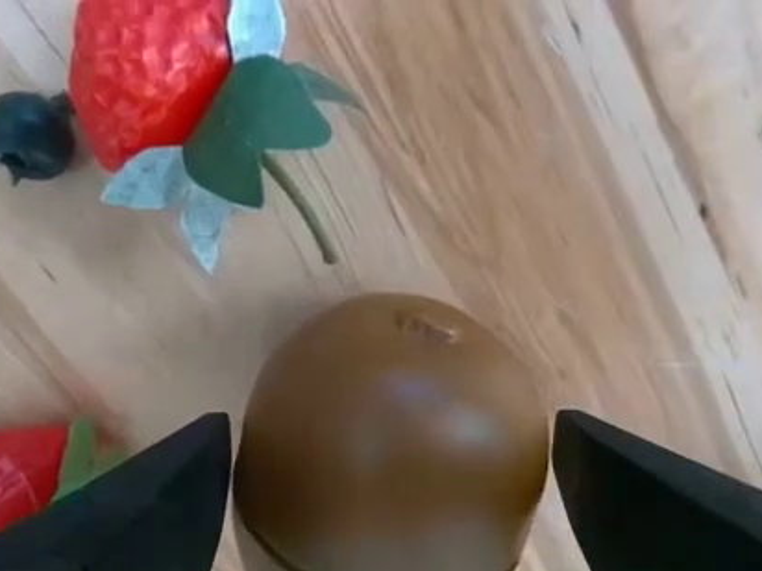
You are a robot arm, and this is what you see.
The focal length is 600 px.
(1) In this image, is the strawberry seen at <152, 56> less than 10 centimeters from the tips of the fingers? Answer yes or no.
Solution: Yes.
(2) From the jaws, how far left or right is the small dark berry? Use cm.
Solution: 6.4 centimeters to the left.
(3) Teleop check: in the wrist view, should I jog up or down to line up with the small dark berry, and how far? Use cm.
Solution: 5.0 centimeters up.
